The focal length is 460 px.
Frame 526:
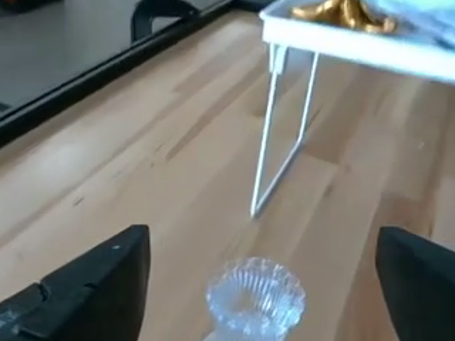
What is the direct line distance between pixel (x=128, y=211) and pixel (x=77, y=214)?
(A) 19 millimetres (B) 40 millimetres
B
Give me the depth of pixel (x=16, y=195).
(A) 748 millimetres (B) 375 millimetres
B
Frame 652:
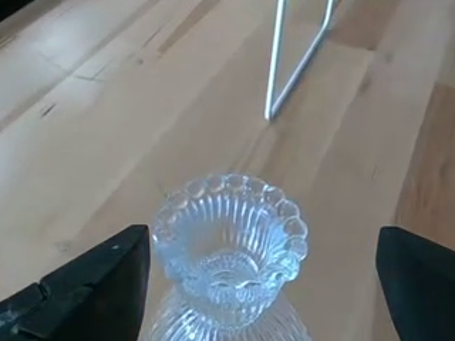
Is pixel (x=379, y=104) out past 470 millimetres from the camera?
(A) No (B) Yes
A
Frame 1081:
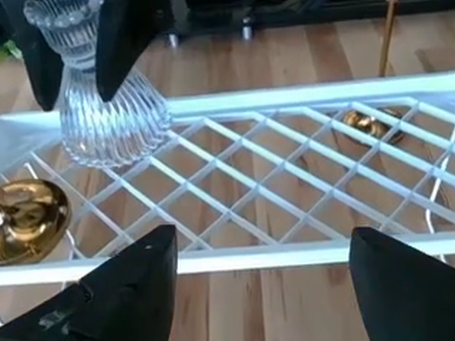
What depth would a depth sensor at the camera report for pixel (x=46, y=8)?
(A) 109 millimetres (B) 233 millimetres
B
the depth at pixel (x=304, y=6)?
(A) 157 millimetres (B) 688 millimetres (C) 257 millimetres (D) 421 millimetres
B
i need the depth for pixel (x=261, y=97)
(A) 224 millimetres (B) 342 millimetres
B
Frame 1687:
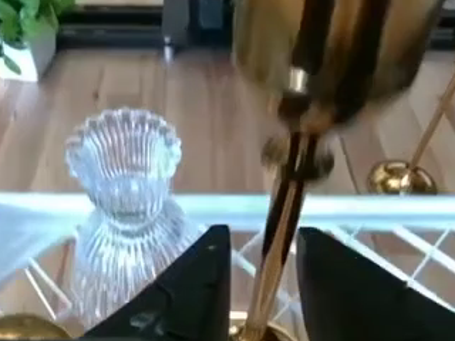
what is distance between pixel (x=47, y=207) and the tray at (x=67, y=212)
11 millimetres.
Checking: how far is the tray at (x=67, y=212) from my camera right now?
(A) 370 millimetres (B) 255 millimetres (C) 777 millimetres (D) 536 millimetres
B
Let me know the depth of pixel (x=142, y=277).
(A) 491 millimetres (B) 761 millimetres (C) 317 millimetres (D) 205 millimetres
D
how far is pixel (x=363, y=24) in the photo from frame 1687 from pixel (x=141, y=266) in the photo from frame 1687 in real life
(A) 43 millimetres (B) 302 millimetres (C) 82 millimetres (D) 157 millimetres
D
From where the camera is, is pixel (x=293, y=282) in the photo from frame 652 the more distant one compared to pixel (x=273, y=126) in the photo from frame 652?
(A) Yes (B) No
B
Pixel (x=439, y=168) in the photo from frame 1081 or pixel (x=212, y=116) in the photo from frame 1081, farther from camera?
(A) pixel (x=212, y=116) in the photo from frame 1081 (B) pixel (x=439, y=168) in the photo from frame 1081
A
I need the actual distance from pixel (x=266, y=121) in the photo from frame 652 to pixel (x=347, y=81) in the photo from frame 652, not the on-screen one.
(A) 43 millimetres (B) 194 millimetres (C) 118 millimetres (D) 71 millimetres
D
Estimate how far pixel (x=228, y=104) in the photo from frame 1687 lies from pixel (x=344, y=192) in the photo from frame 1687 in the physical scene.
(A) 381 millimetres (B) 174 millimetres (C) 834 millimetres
B
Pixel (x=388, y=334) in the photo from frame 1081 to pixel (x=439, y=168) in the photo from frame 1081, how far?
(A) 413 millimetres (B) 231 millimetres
B
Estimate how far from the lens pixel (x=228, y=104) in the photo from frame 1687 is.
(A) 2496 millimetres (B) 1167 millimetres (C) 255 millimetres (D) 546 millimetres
D
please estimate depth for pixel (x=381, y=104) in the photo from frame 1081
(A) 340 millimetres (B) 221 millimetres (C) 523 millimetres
A
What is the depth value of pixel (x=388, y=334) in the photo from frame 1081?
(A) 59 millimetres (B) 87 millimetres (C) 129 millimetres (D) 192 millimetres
B
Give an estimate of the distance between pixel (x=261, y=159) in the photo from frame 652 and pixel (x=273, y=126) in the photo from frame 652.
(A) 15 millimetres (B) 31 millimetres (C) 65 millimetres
B
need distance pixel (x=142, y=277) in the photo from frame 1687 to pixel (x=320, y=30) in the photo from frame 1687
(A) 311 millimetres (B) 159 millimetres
B
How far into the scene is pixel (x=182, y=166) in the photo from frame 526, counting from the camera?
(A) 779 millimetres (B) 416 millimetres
B
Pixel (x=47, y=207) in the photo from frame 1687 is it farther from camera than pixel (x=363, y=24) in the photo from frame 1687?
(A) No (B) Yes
B
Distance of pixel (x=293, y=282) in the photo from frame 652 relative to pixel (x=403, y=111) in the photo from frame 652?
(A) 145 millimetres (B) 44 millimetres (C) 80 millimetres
A
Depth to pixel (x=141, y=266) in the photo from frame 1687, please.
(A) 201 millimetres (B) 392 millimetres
A
